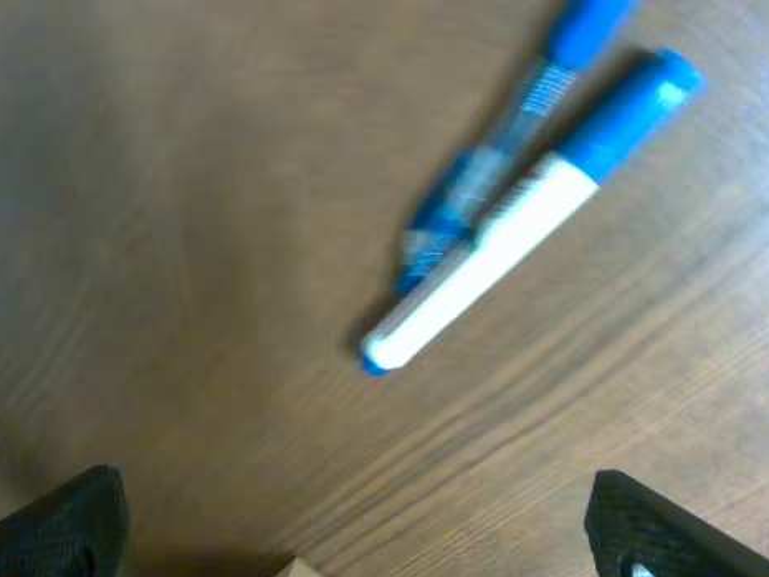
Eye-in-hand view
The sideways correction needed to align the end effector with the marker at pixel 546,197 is 2 inches to the right.
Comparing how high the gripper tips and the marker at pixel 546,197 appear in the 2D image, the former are lower.
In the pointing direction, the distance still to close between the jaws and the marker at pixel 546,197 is 4 inches.
